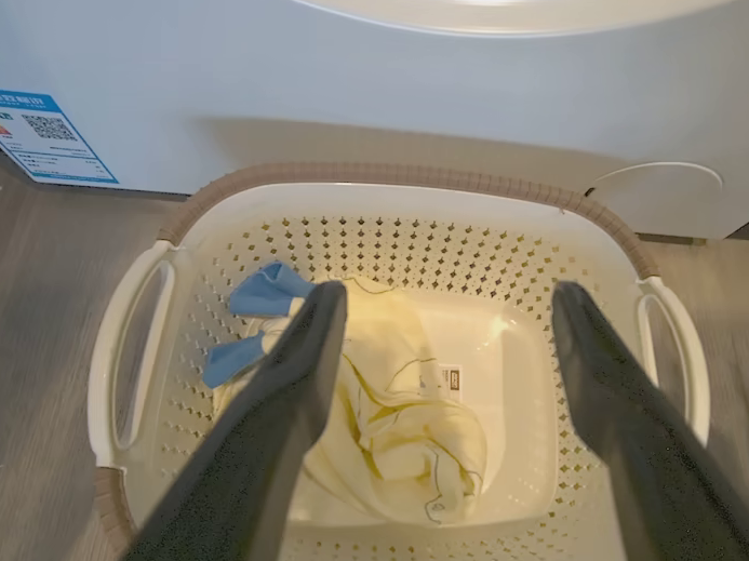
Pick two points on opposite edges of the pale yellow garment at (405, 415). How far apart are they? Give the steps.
Physical span ≈ 13.0 cm
Edge pixels: (383, 518), (424, 331)
Apparent span = √((424 − 383)² + (518 − 331)²) = 191 px
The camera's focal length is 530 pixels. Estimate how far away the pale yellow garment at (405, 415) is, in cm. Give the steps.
Depth = focal length × physical span / apparent span = 530 × 13.0 / 191 = 36.1 cm
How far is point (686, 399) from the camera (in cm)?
27.2
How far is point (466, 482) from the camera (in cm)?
33.0
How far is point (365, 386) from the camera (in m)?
0.354
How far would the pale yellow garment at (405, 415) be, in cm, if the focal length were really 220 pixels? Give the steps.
Depth = focal length × physical span / apparent span = 220 × 13.0 / 191 = 15.0 cm
